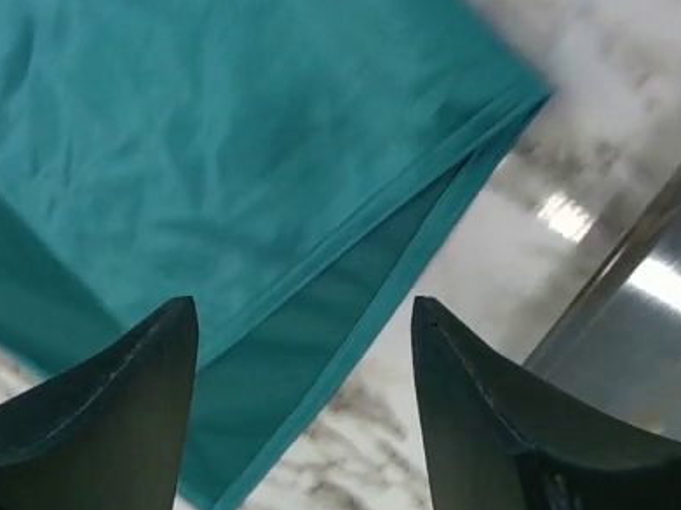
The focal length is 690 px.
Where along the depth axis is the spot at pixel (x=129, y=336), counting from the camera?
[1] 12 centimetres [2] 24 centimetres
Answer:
1
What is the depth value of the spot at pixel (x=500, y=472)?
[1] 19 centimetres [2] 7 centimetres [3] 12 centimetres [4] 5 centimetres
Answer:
2
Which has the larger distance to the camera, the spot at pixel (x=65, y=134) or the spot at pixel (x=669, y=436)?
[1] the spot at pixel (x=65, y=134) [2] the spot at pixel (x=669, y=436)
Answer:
1
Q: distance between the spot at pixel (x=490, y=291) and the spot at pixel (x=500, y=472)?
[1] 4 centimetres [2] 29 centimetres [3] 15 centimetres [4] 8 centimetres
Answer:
3
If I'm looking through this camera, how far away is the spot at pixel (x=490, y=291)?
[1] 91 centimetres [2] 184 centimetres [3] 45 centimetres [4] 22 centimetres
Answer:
4
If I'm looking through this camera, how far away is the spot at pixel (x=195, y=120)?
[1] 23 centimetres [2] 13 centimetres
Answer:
1
